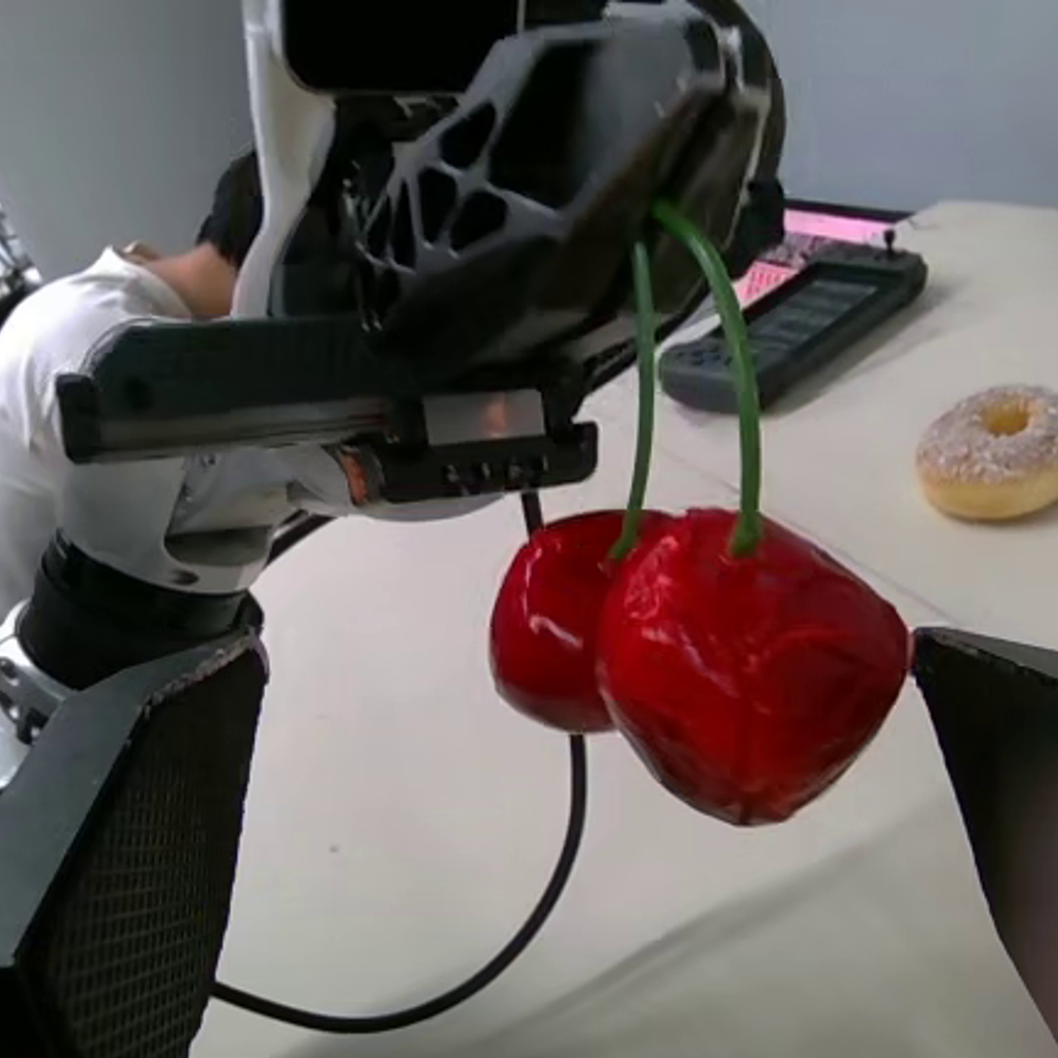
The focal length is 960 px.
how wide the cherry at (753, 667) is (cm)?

2.5 cm or so.

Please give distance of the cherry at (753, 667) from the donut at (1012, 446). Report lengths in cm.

Straight line: 43.6 cm.

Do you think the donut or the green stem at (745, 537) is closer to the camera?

The green stem sits closer.

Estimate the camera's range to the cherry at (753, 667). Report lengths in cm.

About 7.7 cm from the camera.

